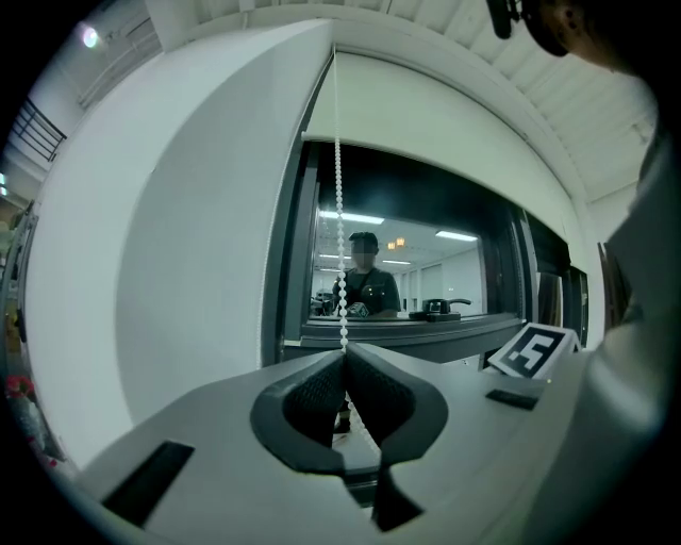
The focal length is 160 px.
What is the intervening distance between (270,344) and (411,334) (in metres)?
0.302

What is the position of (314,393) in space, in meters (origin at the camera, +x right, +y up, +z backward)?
(-0.013, -0.061, -0.067)

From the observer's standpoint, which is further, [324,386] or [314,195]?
[314,195]

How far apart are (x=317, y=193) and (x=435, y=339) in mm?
458

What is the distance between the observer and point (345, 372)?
99mm

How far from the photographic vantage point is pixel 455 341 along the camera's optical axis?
0.348 m

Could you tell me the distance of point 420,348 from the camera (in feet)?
1.090

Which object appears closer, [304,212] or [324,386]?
[324,386]

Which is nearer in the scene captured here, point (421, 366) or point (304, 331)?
point (421, 366)

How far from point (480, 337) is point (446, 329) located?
145 millimetres

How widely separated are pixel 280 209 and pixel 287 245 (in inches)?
2.95

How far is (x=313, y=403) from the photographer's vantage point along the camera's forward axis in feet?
0.214

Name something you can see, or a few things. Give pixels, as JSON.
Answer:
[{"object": "bead chain", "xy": [338, 191]}]

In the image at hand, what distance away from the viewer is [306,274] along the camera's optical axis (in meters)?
0.327

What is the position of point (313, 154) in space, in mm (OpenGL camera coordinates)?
(-72, 307, -372)

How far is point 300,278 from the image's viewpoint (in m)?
0.316

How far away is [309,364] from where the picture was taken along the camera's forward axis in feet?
0.257

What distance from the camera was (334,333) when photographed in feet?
1.066
